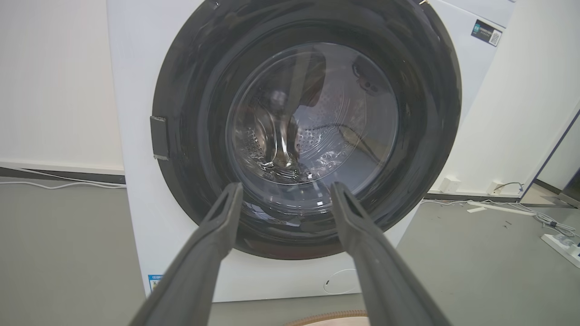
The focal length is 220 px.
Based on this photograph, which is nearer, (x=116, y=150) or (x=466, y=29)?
(x=466, y=29)

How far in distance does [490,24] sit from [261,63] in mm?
394

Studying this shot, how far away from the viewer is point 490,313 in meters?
0.63

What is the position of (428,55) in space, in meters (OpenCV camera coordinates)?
(0.205, -0.148, 0.310)

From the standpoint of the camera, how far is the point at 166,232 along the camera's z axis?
1.308 feet

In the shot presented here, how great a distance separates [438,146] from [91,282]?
874 millimetres

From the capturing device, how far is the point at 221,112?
32.1cm

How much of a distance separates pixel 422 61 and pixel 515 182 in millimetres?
1302

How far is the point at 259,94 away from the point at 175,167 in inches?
6.50

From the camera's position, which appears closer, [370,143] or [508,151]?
[370,143]

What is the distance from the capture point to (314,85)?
35.3 cm

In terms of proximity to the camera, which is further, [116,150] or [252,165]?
[116,150]

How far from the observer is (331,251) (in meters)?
0.46

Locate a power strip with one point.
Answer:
(558,244)

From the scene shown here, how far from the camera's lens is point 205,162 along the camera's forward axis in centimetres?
33.8

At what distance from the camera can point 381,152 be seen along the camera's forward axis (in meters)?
0.41

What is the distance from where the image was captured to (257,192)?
40.1cm

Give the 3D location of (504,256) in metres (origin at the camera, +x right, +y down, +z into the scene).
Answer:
(0.879, 0.400, 0.836)
